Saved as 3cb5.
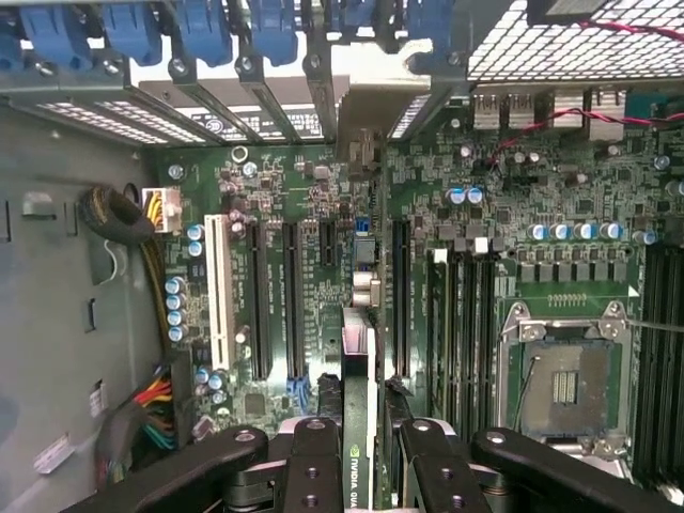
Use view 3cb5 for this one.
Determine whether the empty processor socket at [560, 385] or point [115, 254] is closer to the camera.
Point [115, 254]
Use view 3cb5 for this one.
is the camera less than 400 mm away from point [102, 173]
Yes
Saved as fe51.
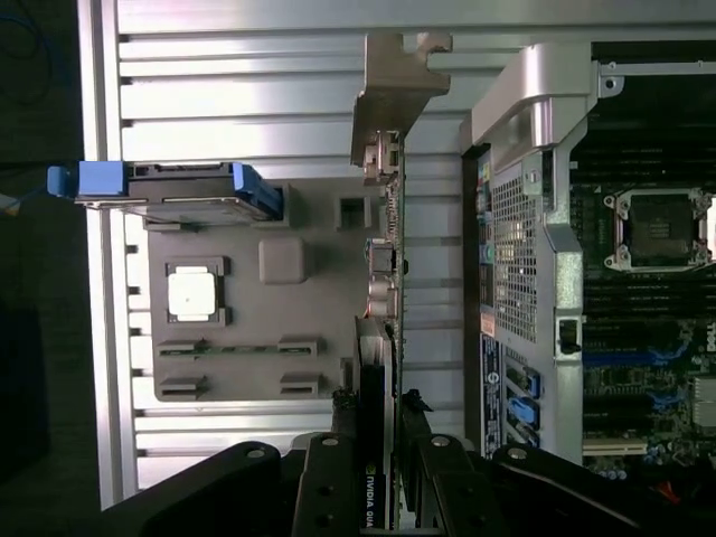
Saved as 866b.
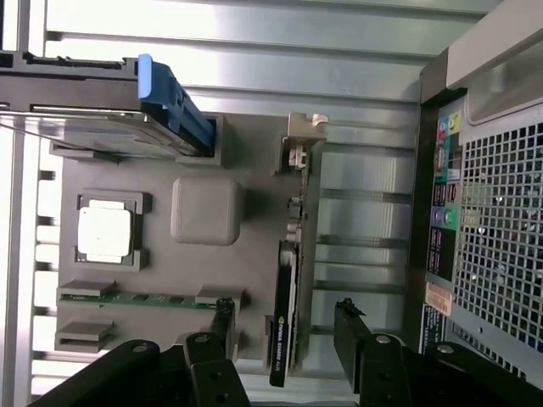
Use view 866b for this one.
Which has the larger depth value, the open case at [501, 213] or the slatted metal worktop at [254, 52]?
The slatted metal worktop
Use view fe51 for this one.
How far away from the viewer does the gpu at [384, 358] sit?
137 mm
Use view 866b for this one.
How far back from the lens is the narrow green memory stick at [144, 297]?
275 mm
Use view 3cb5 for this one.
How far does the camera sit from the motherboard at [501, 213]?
235 mm
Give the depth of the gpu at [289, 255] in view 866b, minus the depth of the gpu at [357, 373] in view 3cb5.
81 mm
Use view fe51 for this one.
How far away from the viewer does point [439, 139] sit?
418 mm
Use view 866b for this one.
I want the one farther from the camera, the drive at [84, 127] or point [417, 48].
Point [417, 48]
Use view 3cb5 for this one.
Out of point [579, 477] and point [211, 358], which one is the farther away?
Point [211, 358]
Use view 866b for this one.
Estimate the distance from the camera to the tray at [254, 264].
286 mm
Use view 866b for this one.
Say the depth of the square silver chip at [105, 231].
268 mm
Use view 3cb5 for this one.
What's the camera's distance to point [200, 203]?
237 mm
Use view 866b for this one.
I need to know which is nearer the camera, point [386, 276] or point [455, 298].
Point [455, 298]
